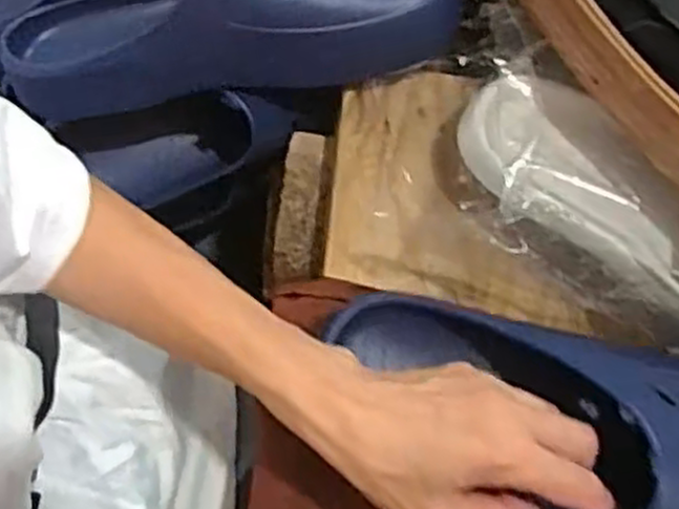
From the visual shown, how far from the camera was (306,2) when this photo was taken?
46.6cm

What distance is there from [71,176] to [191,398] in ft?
0.716

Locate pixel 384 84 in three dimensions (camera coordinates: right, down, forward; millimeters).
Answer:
(30, -114, 520)

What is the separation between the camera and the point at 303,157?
0.548 m

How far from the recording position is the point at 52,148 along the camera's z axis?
0.397 metres

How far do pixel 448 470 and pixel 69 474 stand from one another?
222 mm

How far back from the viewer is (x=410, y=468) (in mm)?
377

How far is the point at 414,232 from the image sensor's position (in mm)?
507

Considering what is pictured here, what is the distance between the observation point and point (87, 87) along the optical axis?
486 millimetres

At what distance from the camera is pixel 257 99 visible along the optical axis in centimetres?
52.0

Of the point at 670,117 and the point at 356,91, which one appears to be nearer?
the point at 670,117

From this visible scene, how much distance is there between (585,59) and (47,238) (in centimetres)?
29.8

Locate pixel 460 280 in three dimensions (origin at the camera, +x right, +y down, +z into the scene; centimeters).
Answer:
(7.5, 1.4, 51.0)

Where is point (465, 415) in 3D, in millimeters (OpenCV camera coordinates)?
(56, 70, 378)

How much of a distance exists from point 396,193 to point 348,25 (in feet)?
0.349

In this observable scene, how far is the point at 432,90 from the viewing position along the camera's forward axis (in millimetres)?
523

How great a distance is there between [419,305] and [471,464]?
10.3 centimetres

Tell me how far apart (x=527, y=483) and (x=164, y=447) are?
25.7 cm

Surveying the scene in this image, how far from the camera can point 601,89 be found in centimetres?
43.7
